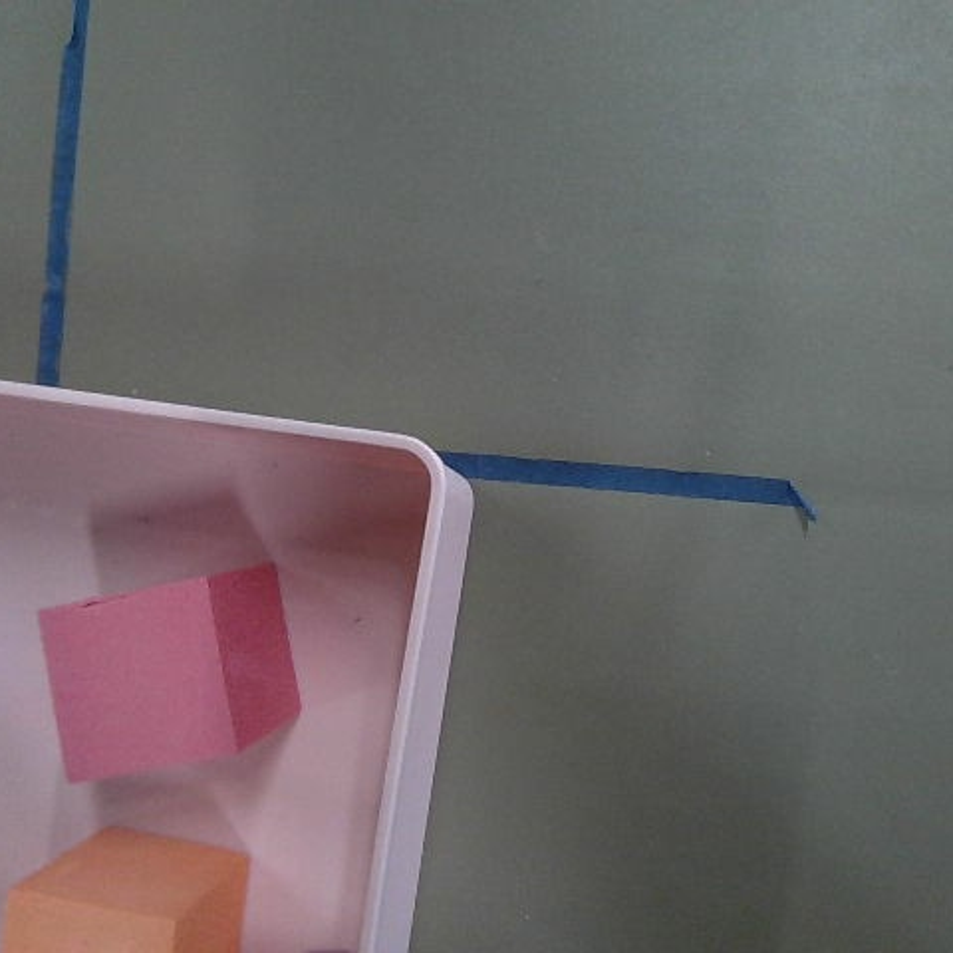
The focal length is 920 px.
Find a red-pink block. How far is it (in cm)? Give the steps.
Position in the image: (167, 668)
Endpoints: (154, 587), (190, 764)
Apparent span = √((190 - 154)² + (764 - 587)²) = 181 px
True span ≈ 6.1 cm
Distance from the camera = focal length · true span / apparent span = 920 · 6.1 / 181 = 31.0 cm
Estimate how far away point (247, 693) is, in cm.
32.6
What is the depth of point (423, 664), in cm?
28.2
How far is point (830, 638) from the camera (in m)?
0.352
